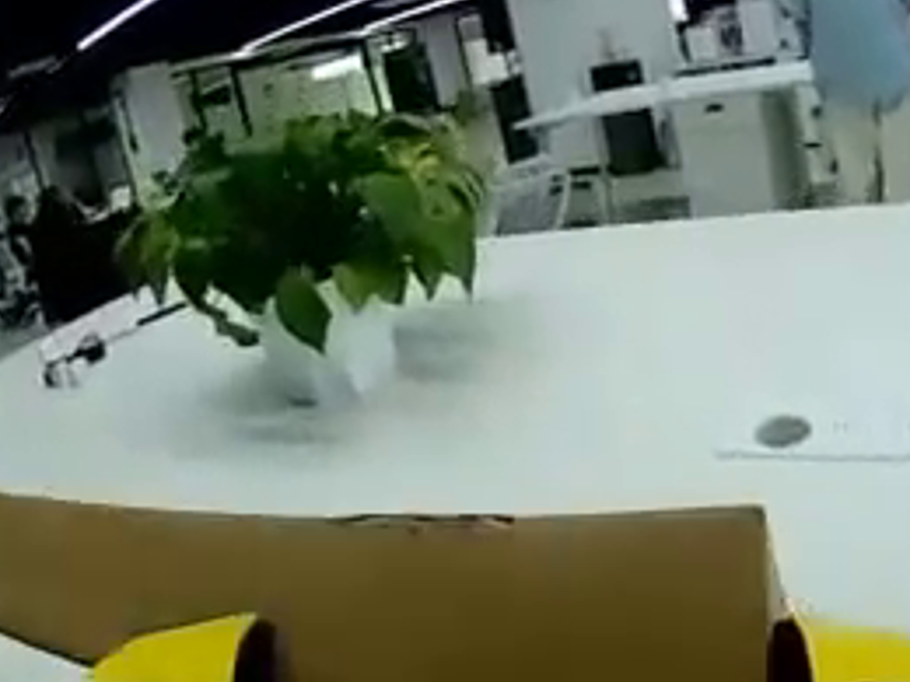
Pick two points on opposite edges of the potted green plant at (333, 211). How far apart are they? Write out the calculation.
Actual size ≈ 27.8 cm
Edge pixels: (239, 341), (402, 118)
Size in pixels = √((402 − 239)² + (341 − 118)²) = 276 px
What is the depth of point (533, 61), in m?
5.615
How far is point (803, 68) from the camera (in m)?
3.116
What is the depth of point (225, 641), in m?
0.096
